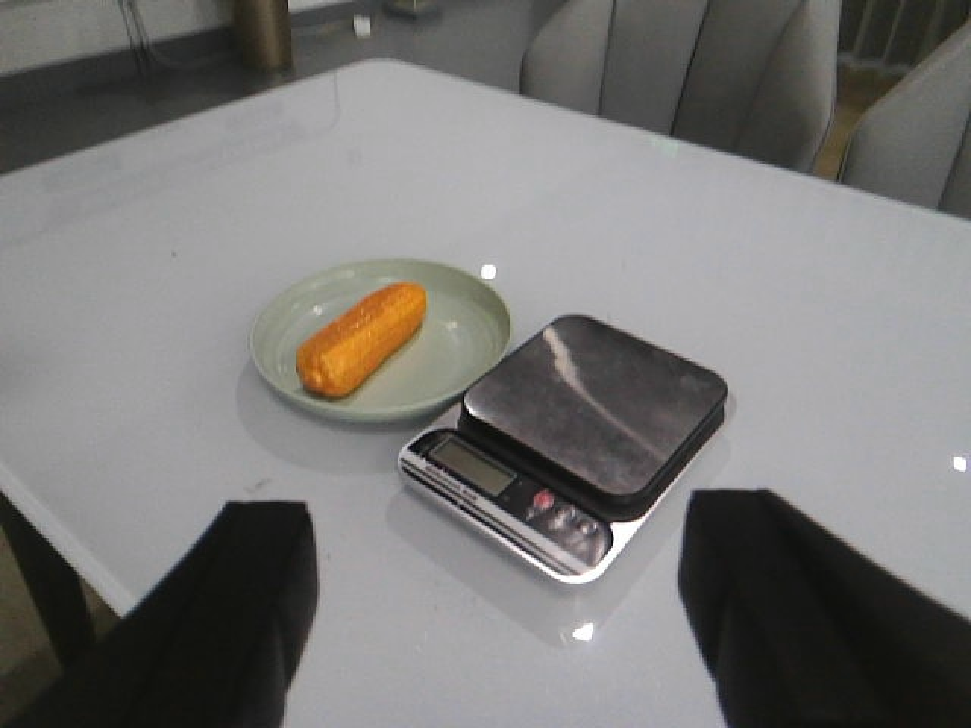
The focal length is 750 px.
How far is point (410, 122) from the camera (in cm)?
99.6
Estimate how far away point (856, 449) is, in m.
0.507
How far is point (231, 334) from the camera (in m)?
0.604
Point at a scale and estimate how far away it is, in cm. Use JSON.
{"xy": [557, 454], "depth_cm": 44.5}
